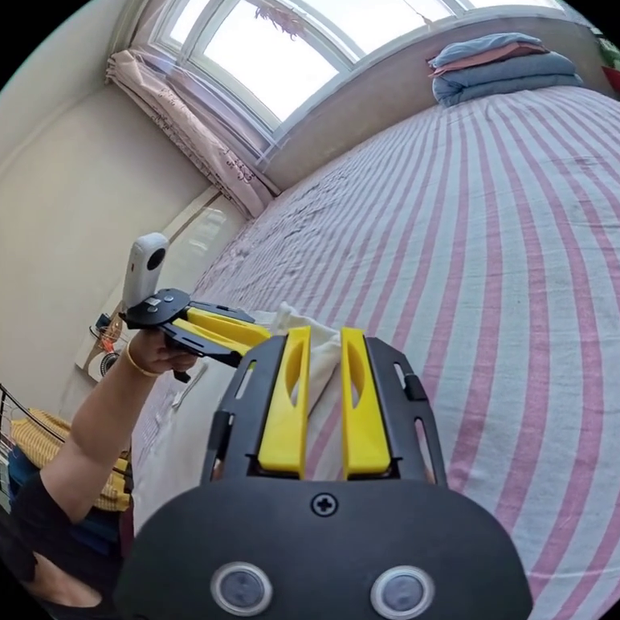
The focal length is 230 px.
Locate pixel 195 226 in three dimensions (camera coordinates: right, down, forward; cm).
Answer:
(-116.0, -86.1, 206.8)

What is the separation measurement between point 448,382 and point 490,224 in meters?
0.201

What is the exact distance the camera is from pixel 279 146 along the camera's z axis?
1733mm

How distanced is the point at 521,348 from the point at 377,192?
50.6 cm

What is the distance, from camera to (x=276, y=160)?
187.7 centimetres

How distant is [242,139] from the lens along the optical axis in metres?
1.848

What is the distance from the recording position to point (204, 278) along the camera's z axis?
1960 millimetres

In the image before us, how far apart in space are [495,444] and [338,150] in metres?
2.020

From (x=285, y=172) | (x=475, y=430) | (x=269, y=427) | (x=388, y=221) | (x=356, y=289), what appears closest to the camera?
(x=269, y=427)

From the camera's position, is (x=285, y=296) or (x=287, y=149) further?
(x=287, y=149)

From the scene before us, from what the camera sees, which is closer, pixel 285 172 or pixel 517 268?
pixel 517 268

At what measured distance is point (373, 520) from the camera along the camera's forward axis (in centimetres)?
3.5

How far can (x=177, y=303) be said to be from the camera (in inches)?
9.44

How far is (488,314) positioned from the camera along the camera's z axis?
0.506 feet

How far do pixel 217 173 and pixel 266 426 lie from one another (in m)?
2.540

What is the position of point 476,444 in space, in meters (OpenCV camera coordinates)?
(0.108, 0.086, 0.105)

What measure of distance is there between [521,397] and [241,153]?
2.600 meters

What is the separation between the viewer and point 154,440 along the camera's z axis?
0.630 metres

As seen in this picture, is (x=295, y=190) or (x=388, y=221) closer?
(x=388, y=221)

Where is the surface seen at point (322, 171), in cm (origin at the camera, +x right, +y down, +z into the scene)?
(7.4, -99.4, 146.3)

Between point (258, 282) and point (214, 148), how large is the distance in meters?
1.981

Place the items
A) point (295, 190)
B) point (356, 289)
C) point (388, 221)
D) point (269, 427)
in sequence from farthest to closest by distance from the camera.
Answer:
point (295, 190), point (388, 221), point (356, 289), point (269, 427)

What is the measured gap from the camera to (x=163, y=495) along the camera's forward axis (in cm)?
34.2
